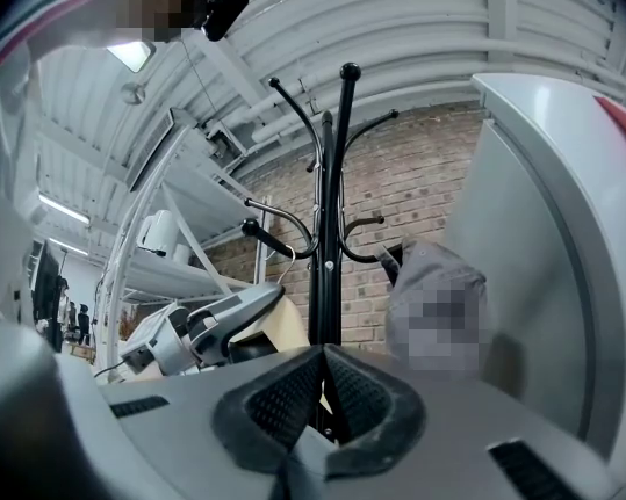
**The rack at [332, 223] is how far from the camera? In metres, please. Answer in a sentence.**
Seen from the camera, the rack at [332, 223] lies at a depth of 0.273 metres.

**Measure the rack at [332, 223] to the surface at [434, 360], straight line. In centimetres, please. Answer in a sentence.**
Taking depth into account, the rack at [332, 223] and the surface at [434, 360] are 22.3 centimetres apart.

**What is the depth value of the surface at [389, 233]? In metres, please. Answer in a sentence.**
The camera sees the surface at [389, 233] at a depth of 0.753 metres.

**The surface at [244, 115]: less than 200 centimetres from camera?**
yes

